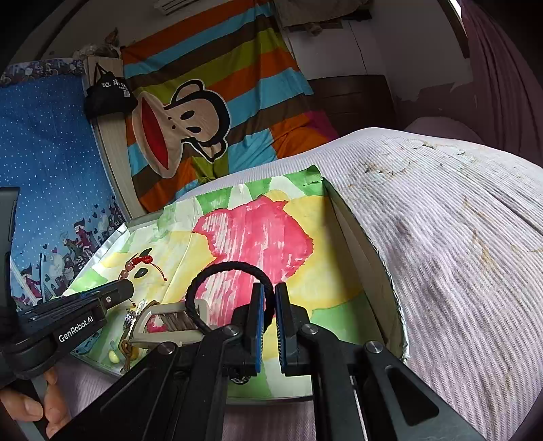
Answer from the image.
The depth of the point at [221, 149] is 46.1 inches.
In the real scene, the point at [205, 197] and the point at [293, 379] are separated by 10.0 inches, point to point.
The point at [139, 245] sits 11.1 inches from the camera.
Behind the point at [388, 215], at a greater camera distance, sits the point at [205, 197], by 4.2 inches.
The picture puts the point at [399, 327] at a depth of 3.2 inches.
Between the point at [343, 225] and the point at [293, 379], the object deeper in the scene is the point at [343, 225].
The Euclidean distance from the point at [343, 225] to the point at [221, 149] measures 45.8 inches.
